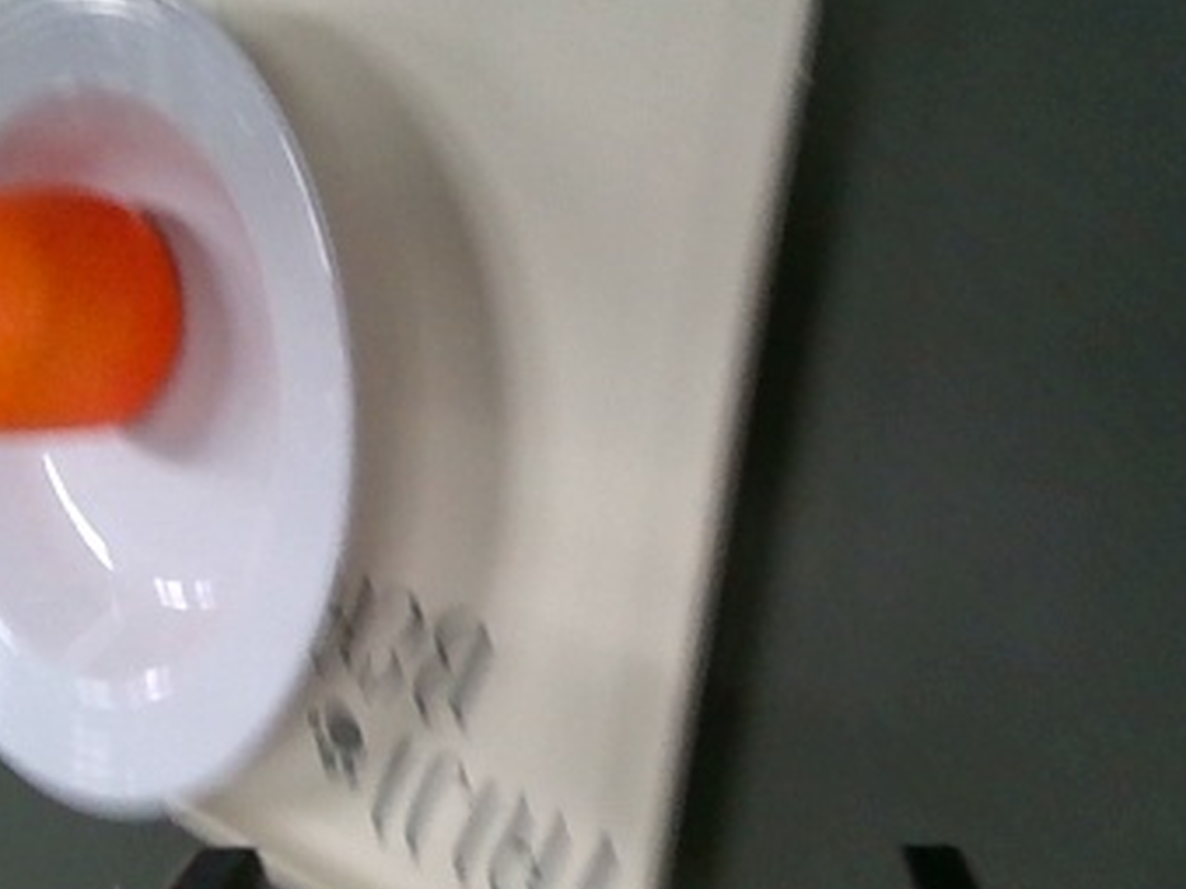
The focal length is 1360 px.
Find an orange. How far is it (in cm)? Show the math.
Location: (40, 306)
Opposite edges: (40, 187), (40, 432)
Size in the image = 432 - 187 = 245 px
Actual size: about 6.4 cm
Depth = focal length * actual size / size in the image = 1360 * 6.4 / 245 = 35.5 cm
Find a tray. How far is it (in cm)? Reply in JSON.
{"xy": [565, 299], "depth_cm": 30.1}
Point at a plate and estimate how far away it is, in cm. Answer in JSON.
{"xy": [176, 614], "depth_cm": 39.5}
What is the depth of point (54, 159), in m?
0.379
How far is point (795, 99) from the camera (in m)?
0.265
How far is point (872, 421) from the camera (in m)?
0.262
